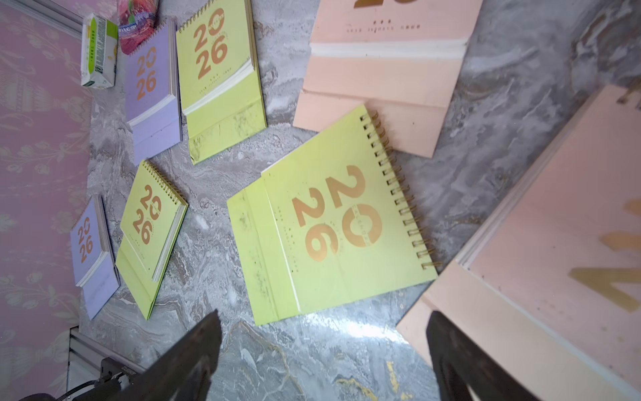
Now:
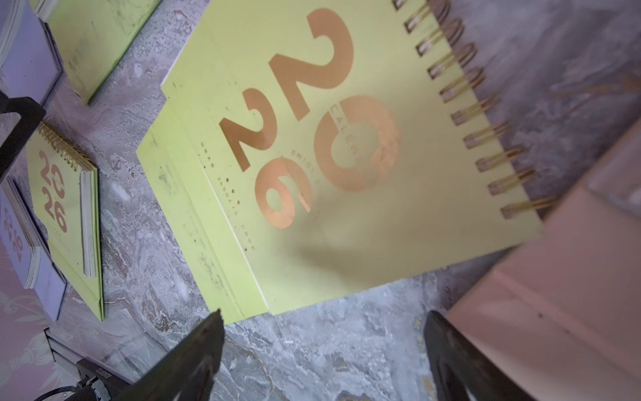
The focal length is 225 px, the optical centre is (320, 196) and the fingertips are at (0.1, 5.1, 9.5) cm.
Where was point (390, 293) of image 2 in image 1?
[373, 307]
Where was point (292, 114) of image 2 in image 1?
[333, 204]
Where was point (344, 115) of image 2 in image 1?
[358, 210]
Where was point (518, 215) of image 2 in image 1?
[428, 267]
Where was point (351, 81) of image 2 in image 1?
[363, 197]
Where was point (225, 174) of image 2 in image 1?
[289, 226]
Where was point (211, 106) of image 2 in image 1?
[289, 190]
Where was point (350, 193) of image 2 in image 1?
[357, 247]
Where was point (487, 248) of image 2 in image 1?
[414, 282]
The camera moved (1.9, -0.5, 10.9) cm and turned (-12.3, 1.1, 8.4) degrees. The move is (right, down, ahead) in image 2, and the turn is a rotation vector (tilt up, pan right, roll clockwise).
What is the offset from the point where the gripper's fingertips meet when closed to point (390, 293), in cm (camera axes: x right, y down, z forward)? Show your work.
In image 1: (373, 307)
Lens distortion: small, but non-square pixels can throw off triangulation
Depth by eye ≈ 11.6 cm
Right of the camera ≈ 3.6 cm
Down from the camera ≈ 4.7 cm
Offset = (right, down, depth) - fingertips = (3.6, 4.7, 11.6) - (0.1, 5.1, 9.5) = (3.5, -0.4, 2.1) cm
Between the fingers? no
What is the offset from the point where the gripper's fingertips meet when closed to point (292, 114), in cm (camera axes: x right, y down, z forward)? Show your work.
In image 1: (333, 204)
Lens distortion: small, but non-square pixels can throw off triangulation
Depth by eye ≈ 10.7 cm
Right of the camera ≈ -1.3 cm
Down from the camera ≈ -3.6 cm
Offset = (right, down, depth) - fingertips = (-1.3, -3.6, 10.7) - (0.1, 5.1, 9.5) = (-1.4, -8.7, 1.2) cm
Between the fingers? no
